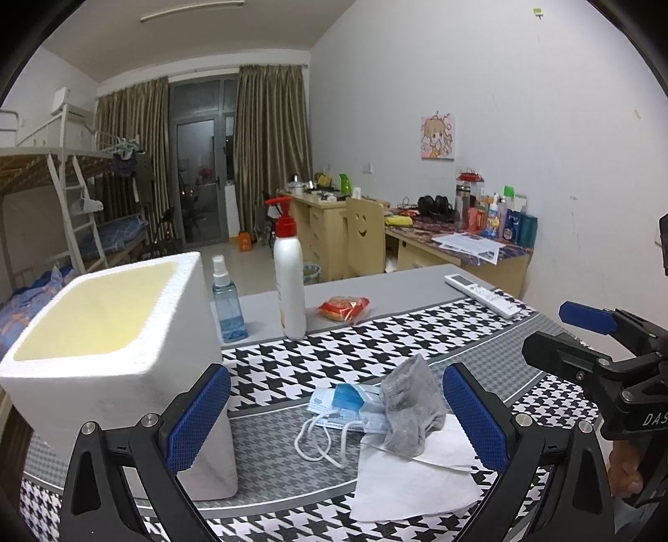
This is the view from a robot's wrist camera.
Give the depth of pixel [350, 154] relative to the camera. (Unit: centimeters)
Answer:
Its depth is about 233.9 centimetres.
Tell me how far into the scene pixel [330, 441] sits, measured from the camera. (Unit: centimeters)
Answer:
Close to 21.7 centimetres.
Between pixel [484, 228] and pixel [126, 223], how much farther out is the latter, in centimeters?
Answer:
135.6 centimetres more distance.
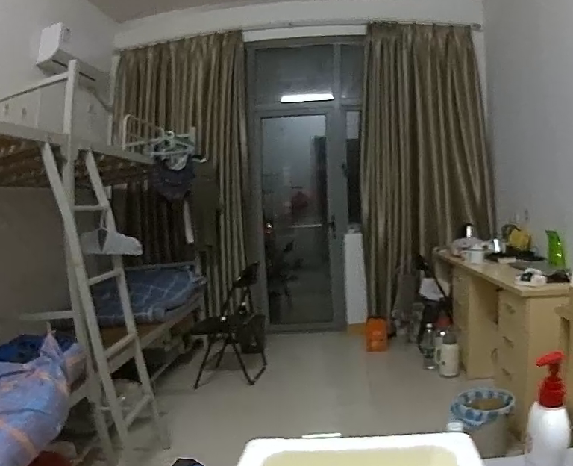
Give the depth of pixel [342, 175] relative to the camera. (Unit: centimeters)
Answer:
Its depth is about 395.6 centimetres.
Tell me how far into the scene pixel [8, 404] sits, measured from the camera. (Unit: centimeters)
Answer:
Close to 115.6 centimetres.
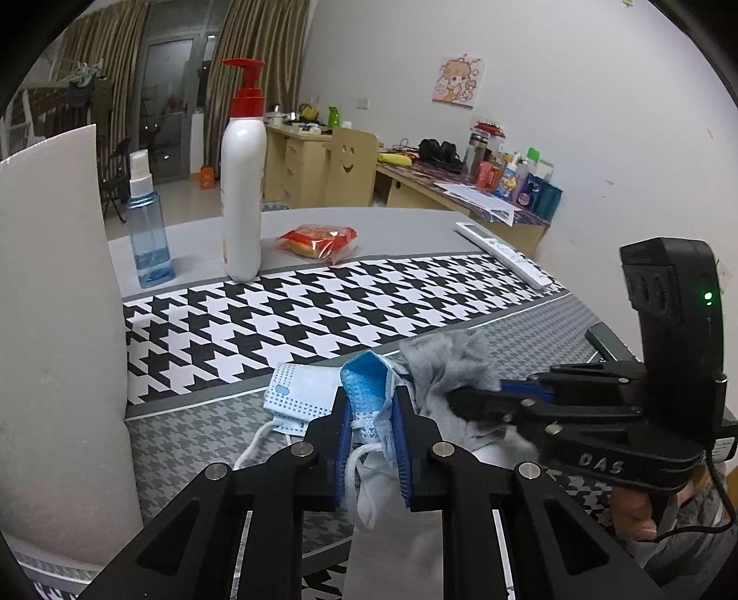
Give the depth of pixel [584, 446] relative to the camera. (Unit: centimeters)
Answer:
Its depth is about 8.4 centimetres.
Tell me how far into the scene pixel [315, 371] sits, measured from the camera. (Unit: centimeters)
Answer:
Close to 15.7 centimetres.
